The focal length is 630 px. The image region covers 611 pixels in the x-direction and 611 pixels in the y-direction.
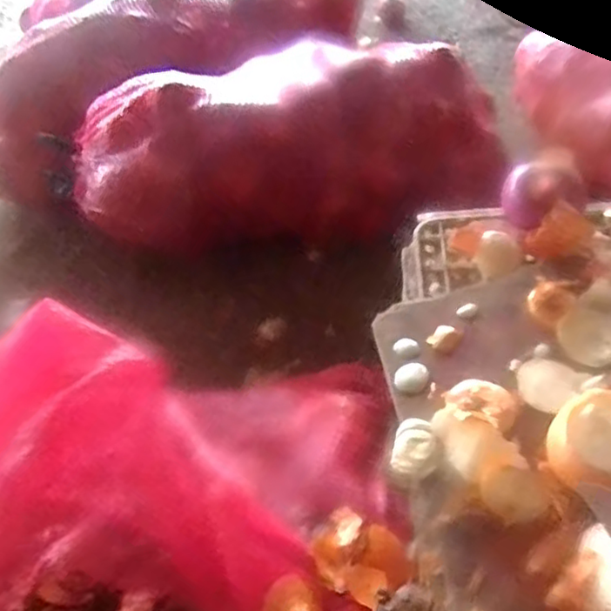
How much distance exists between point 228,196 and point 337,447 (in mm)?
488

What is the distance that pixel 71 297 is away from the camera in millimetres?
1113

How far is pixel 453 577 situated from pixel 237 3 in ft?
3.400

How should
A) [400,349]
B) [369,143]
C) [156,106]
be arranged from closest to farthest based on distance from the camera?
1. [400,349]
2. [156,106]
3. [369,143]

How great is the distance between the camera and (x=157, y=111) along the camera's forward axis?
0.880 metres

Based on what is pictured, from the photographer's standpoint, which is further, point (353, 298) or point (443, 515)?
point (353, 298)

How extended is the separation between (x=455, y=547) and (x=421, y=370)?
0.146 m

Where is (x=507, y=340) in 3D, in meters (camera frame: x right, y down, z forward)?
(0.178, 0.031, 0.559)

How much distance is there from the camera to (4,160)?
1.234 metres

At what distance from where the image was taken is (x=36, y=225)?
1143mm

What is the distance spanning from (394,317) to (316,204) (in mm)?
466

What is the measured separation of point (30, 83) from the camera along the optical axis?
3.758 feet

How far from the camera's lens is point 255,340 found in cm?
103.9

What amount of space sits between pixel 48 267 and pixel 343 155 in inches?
22.38

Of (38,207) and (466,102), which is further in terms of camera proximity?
(38,207)

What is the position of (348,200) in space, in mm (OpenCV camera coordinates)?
(69, -167, 1008)

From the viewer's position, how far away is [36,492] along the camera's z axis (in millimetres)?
617

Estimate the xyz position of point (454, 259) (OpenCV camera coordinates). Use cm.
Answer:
(15.5, -4.8, 65.9)

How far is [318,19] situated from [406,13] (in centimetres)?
36.3

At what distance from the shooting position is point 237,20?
1.145 metres

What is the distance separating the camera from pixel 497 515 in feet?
1.495

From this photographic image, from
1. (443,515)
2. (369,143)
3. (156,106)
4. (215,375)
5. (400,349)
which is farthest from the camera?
(215,375)
